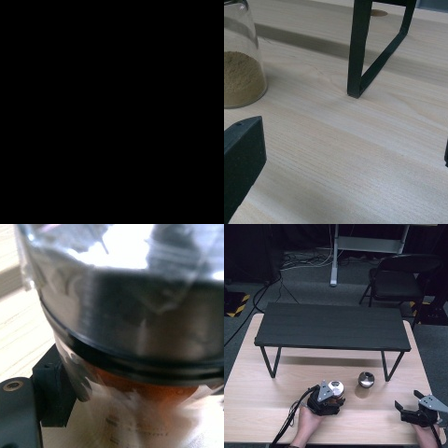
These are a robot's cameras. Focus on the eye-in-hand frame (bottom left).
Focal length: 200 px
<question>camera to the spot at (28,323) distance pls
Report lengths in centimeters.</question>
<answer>17.6 centimeters.</answer>
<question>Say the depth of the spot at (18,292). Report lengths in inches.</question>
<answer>8.1 inches.</answer>
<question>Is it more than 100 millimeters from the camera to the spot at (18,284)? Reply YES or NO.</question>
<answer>YES.</answer>
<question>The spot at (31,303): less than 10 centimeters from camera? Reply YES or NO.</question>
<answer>NO.</answer>
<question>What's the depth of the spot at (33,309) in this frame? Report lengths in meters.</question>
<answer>0.188 meters.</answer>
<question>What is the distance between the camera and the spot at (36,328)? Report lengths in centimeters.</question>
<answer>17.2 centimeters.</answer>
